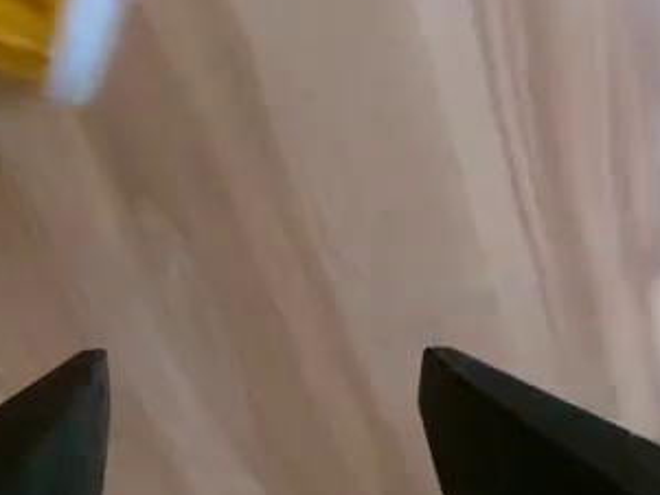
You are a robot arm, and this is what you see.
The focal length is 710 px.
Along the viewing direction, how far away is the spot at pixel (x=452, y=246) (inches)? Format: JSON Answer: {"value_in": 6.7}
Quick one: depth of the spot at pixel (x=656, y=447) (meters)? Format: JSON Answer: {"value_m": 0.078}
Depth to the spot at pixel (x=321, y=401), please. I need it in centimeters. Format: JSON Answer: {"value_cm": 16.9}
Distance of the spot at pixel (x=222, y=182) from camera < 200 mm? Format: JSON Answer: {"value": true}
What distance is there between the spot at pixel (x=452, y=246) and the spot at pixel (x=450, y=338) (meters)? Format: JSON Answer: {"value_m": 0.024}
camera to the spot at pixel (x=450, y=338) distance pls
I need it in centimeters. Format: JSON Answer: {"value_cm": 17.9}
